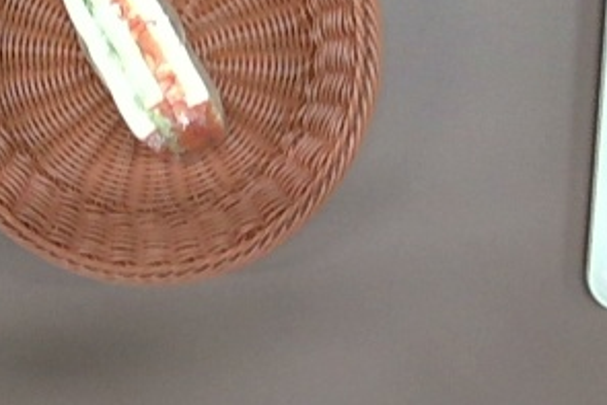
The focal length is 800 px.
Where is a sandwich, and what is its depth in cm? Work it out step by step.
Position in the image: (140, 40)
Edges: (93, 67), (174, 22)
Span in pixels = sqrt((174 - 93)^2 + (67 - 22)^2) = 93 px
True span: about 5.3 cm
Depth = focal length * true span / span in pixels = 800 * 5.3 / 93 = 45.6 cm
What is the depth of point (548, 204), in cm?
59.1
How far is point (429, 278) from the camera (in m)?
0.609
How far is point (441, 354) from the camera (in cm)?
63.1
